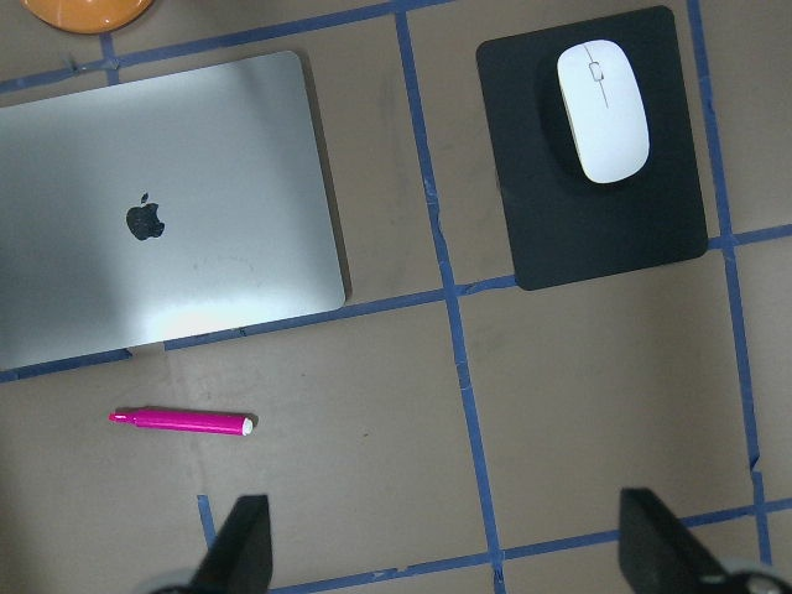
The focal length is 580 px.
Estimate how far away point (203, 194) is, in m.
0.48
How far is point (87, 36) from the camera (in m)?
0.47
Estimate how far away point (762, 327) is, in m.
0.49
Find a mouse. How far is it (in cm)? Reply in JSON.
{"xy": [598, 83], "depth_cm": 45.3}
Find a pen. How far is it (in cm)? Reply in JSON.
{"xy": [144, 417], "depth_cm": 49.8}
